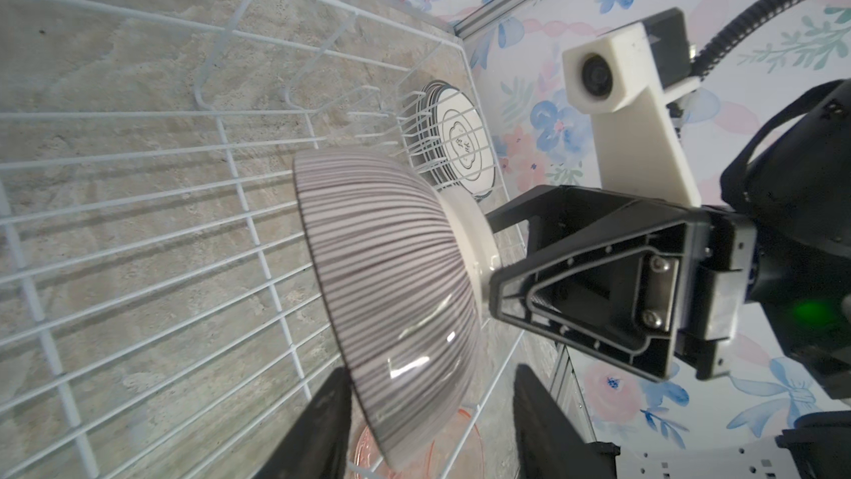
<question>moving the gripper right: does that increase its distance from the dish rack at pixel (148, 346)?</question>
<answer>yes</answer>
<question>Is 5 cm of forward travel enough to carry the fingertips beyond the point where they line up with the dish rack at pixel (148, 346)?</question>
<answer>no</answer>
